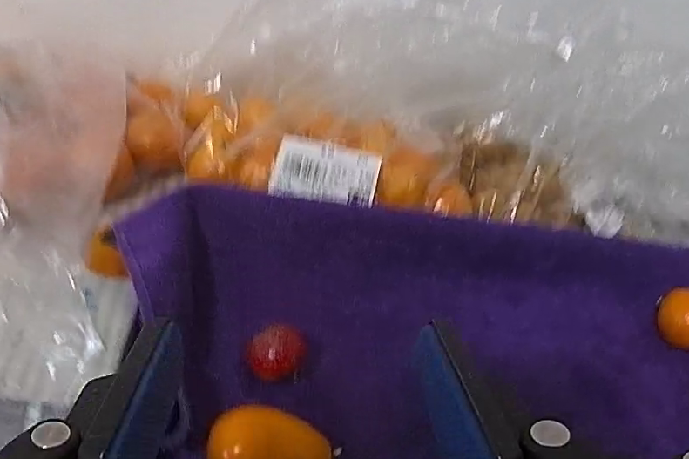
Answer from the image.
To grasp the small red fruit at pixel (276, 352), what opening width is needed?
=> 0.023 metres
Which is at less depth: the egg-shaped orange fruit at pixel (267, 452) or the purple towel at pixel (396, 286)?
=> the egg-shaped orange fruit
How much distance lies between the purple towel at pixel (396, 286) and the egg-shaped orange fruit at pixel (267, 452), point to point?
=> 0.120 metres
